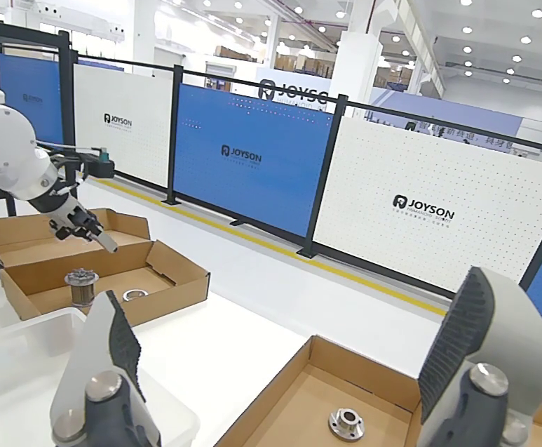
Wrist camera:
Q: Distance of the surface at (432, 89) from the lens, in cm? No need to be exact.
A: approx. 539cm
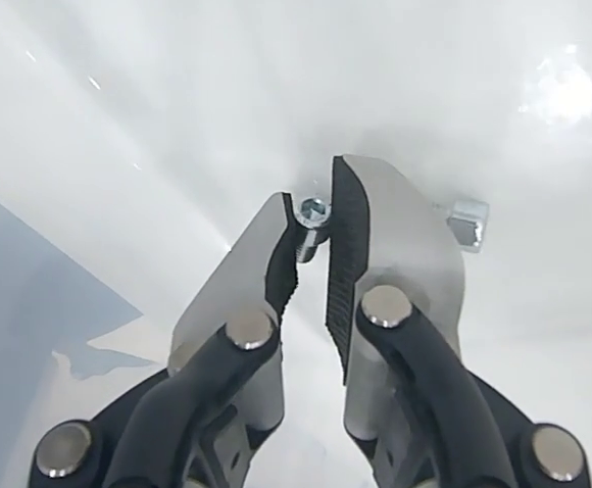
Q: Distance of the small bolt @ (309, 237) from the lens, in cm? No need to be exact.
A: approx. 12cm
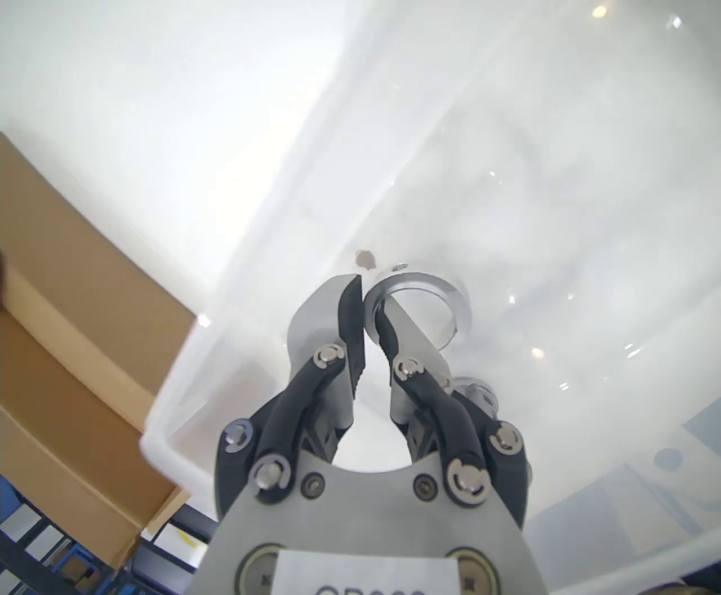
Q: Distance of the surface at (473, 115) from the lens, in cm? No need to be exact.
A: approx. 12cm
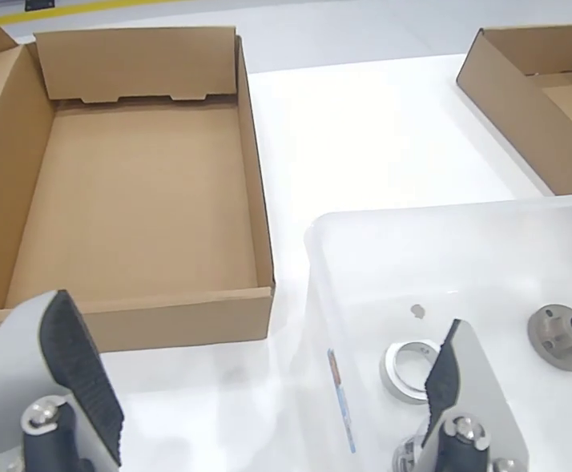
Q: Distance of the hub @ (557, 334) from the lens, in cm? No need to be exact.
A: approx. 30cm
